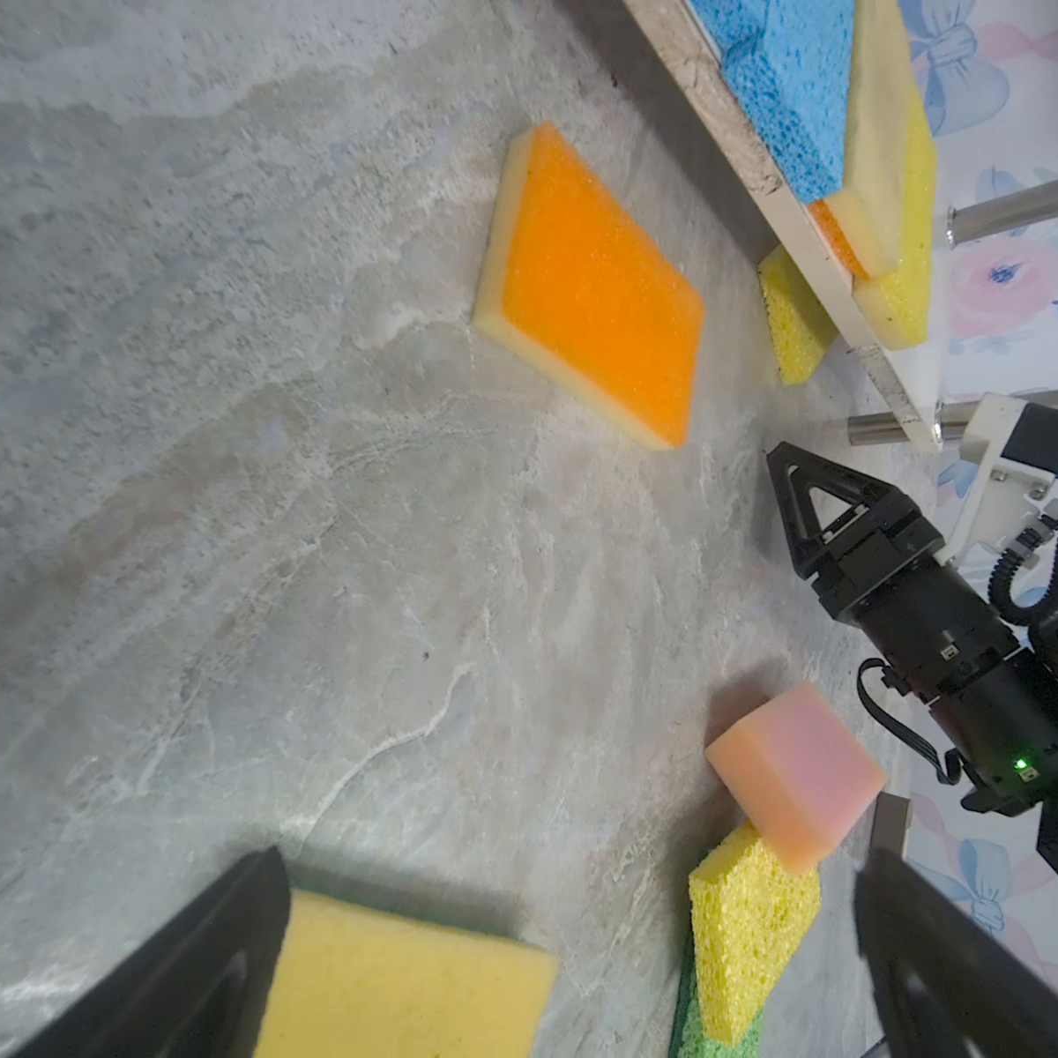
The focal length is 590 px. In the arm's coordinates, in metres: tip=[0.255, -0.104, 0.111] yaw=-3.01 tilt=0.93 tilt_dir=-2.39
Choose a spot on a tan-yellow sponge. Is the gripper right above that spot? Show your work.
Tan-yellow sponge: pixel (756, 905)
Where the gripper would land: (288, 748)
Error right in the picture ~ 0.221 m
Error up in the picture ~ -0.119 m
Picture right, in the arm's axes = (cos(yaw), sin(yaw)) = (cos(-3.01), sin(-3.01)) = (-0.991, -0.131)
Picture up, in the arm's axes = (-sin(yaw), cos(yaw)) = (0.131, -0.991)
Move = error right * picture right + error up * picture up = 0.221 * (-0.991, -0.131) + (-0.119) * (0.131, -0.991) = (-0.235, 0.089) m
Target = tip + move = (0.255, -0.104) + (-0.235, 0.089) = (0.020, -0.015) m
Length of the move = sqrt((-0.235)**2 + 0.089**2) = 0.251 m
Lined up (within 0.02 m)? 0.251 >= 0.02, so no
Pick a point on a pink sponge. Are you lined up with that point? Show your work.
Pink sponge: pixel (791, 762)
Where the gripper would land: (288, 748)
Error right in the picture ~ 0.245 m
Error up in the picture ~ -0.055 m
Picture right, in the arm's axes = (cos(yaw), sin(yaw)) = (cos(-3.01), sin(-3.01)) = (-0.991, -0.131)
Picture up, in the arm's axes = (-sin(yaw), cos(yaw)) = (0.131, -0.991)
Move = error right * picture right + error up * picture up = 0.245 * (-0.991, -0.131) + (-0.055) * (0.131, -0.991) = (-0.250, 0.022) m
Target = tip + move = (0.255, -0.104) + (-0.250, 0.022) = (0.005, -0.082) m
Length of the move = sqrt((-0.250)**2 + 0.022**2) = 0.251 m
Lined up (within 0.02 m)? 0.251 >= 0.02, so no
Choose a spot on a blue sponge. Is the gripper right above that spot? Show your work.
Blue sponge: pixel (791, 38)
Where the gripper would land: (288, 748)
Error right in the picture ~ 0.130 m
Error up in the picture ~ 0.216 m
Picture right, in the arm's axes = (cos(yaw), sin(yaw)) = (cos(-3.01), sin(-3.01)) = (-0.991, -0.131)
Picture up, in the arm's axes = (-sin(yaw), cos(yaw)) = (0.131, -0.991)
Move = error right * picture right + error up * picture up = 0.130 * (-0.991, -0.131) + 0.216 * (0.131, -0.991) = (-0.101, -0.231) m
Target = tip + move = (0.255, -0.104) + (-0.101, -0.231) = (0.154, -0.335) m
Length of the move = sqrt((-0.101)**2 + (-0.231)**2) = 0.252 m
Lined up (within 0.02 m)? 0.252 >= 0.02, so no
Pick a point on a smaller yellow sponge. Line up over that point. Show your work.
Smaller yellow sponge: pixel (803, 332)
Where the gripper would land: (288, 748)
Error right in the picture ~ 0.321 m
Error up in the picture ~ 0.185 m
Picture right, in the arm's axes = (cos(yaw), sin(yaw)) = (cos(-3.01), sin(-3.01)) = (-0.991, -0.131)
Picture up, in the arm's axes = (-sin(yaw), cos(yaw)) = (0.131, -0.991)
Move = error right * picture right + error up * picture up = 0.321 * (-0.991, -0.131) + 0.185 * (0.131, -0.991) = (-0.294, -0.225) m
Target = tip + move = (0.255, -0.104) + (-0.294, -0.225) = (-0.039, -0.329) m
Length of the move = sqrt((-0.294)**2 + (-0.225)**2) = 0.370 m
Already lined up (within 0.02 m)? 0.370 >= 0.02, so no
